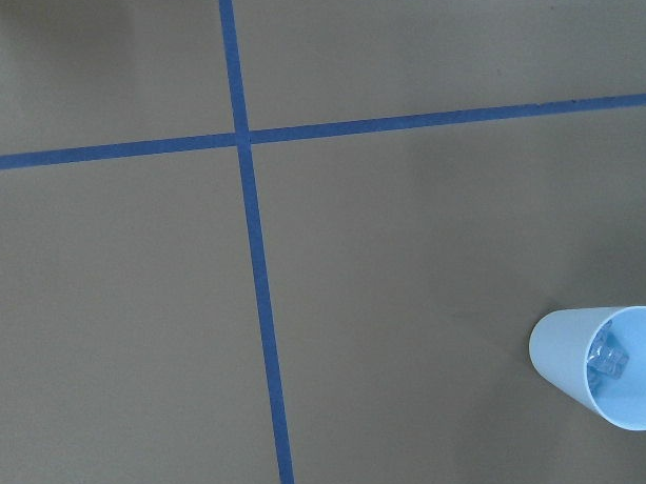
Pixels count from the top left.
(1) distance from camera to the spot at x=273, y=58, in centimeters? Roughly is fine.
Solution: 37 cm
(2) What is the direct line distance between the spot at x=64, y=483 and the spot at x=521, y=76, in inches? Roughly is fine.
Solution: 18 in
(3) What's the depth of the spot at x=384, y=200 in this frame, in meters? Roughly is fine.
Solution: 0.37 m
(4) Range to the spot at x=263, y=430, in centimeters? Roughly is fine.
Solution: 36 cm
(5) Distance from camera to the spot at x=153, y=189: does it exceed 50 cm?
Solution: no
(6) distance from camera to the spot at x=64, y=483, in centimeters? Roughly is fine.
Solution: 34 cm
